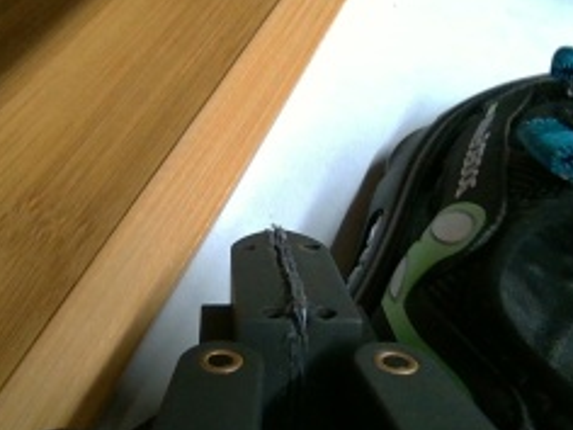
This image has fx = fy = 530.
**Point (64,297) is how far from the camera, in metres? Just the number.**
0.121

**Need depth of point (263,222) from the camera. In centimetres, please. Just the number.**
15.5

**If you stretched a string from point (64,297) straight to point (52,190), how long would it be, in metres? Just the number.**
0.032

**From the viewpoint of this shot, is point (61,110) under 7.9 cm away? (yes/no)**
No

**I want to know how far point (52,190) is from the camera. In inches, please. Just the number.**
5.4

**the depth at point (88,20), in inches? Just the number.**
6.7

